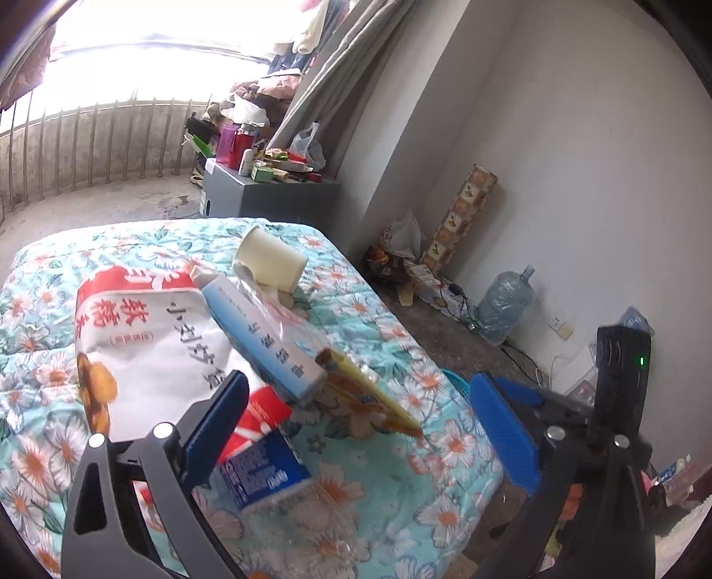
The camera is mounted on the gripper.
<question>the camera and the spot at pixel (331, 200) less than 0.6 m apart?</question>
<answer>No.</answer>
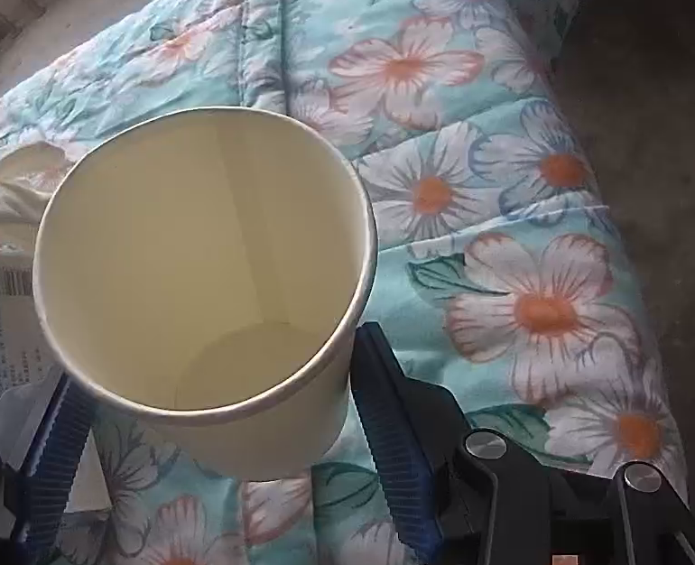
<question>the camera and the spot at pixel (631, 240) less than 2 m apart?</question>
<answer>Yes.</answer>
